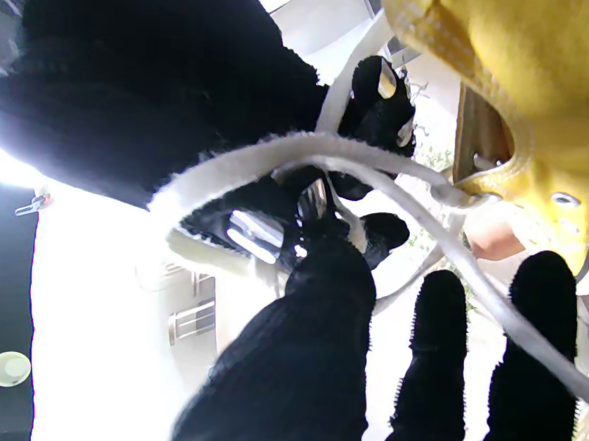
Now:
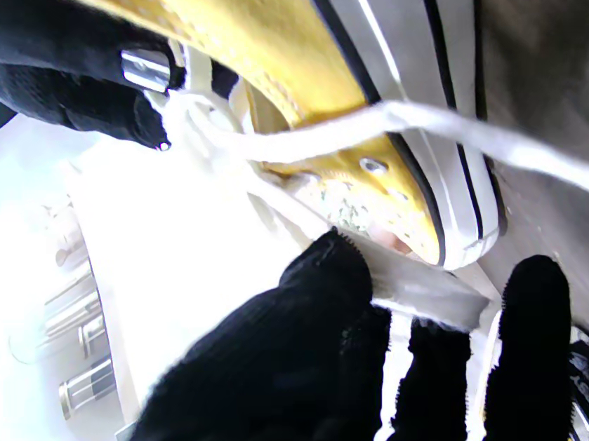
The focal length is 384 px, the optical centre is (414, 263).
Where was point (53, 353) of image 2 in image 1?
[169, 286]
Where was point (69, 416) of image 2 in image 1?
[174, 343]
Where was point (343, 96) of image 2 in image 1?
[582, 150]
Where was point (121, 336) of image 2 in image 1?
[226, 284]
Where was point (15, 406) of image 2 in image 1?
[132, 325]
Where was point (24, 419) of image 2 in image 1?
[138, 337]
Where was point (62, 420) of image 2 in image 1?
[167, 345]
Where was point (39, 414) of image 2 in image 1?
[150, 335]
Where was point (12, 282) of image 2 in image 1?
[147, 219]
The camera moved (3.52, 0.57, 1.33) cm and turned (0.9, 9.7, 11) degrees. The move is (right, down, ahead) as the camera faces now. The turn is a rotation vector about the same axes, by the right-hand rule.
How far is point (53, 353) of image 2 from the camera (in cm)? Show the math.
In image 1: (169, 286)
Lens distortion: too large to triangulate
Depth by eye ≈ 63.3 cm
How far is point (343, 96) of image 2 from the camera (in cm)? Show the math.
In image 1: (582, 150)
Lens distortion: small
Corrected for the turn = (582, 150) rotated by (-0.9, -9.7, -11) degrees = (487, 140)
Parallax in x = 487 - 343 = 144 px
Pixels from centre = 487 - 414 = 73 px
Depth = (focal length * move right - pixels from centre * move ahead) / parallax = (384 * 3.52 - 73 * 1.33) / 144 = (1351.68 - 97.09) / 144 = 1254.59 / 144 = 8.7 cm
